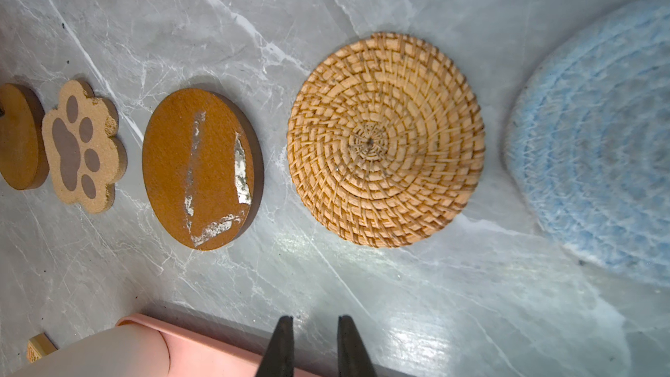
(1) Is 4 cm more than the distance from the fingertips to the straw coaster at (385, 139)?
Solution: No.
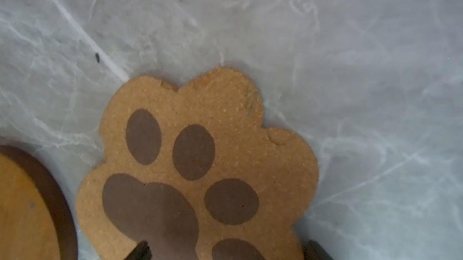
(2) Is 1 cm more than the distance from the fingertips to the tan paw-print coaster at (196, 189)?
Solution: No.
